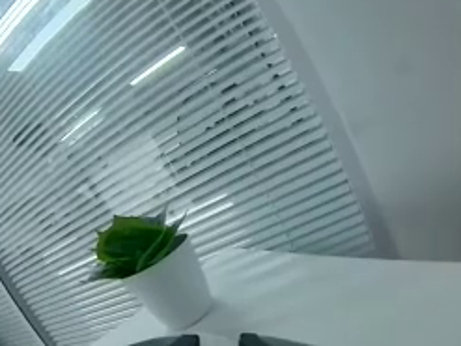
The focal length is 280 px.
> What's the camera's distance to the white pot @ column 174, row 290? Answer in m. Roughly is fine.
0.34 m
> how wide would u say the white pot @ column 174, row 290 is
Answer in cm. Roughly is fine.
8 cm
